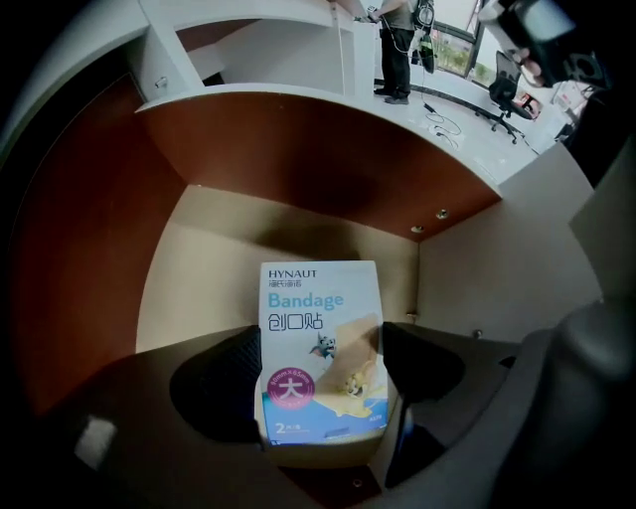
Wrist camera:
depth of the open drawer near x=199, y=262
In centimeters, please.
11.5 cm.
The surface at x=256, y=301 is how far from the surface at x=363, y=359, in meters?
0.091 m.
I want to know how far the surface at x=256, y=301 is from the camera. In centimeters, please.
11.7 cm.
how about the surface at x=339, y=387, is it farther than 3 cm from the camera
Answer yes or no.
Yes.
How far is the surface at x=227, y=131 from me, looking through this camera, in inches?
2.7 in.
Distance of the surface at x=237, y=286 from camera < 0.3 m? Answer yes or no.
Yes.
